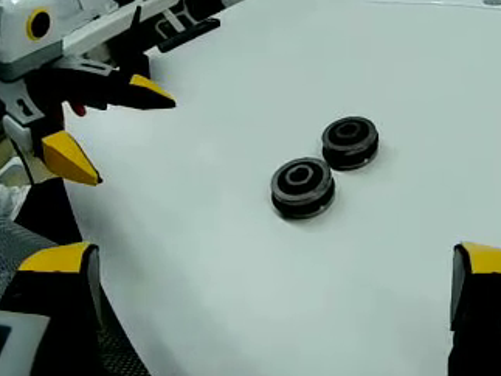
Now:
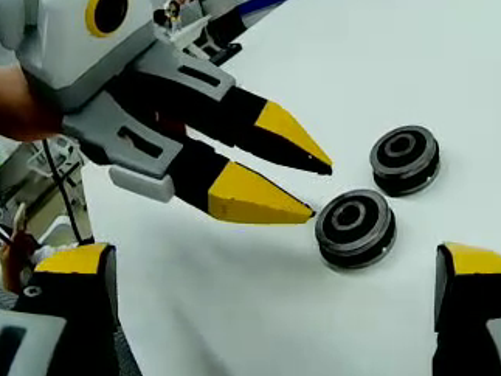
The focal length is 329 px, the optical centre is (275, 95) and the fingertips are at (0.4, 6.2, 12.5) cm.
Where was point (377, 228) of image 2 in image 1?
[319, 188]
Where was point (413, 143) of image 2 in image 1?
[358, 130]
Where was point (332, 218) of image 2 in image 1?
[286, 175]
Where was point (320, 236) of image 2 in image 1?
[273, 187]
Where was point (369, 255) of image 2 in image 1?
[310, 208]
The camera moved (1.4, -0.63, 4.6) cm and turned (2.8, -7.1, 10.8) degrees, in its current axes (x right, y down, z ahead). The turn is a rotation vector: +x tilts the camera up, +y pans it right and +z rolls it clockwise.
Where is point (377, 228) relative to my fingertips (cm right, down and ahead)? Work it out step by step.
Match in image 1: (319, 188)
Lens distortion: too large to triangulate
Depth: about 14.7 cm
Right of the camera: about 5.0 cm
Down from the camera: about 6.5 cm
Offset = (right, down, depth) - fingertips = (5.0, 6.5, 14.7) - (0.4, 6.2, 12.5) = (4.6, 0.3, 2.2) cm
Between the fingers? no
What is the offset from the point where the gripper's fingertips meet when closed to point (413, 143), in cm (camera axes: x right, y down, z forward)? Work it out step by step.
Match in image 1: (358, 130)
Lens distortion: too large to triangulate
Depth: about 18.0 cm
Right of the camera: about 8.1 cm
Down from the camera: about 2.8 cm
Offset = (right, down, depth) - fingertips = (8.1, 2.8, 18.0) - (0.4, 6.2, 12.5) = (7.7, -3.4, 5.5) cm
Between the fingers? no
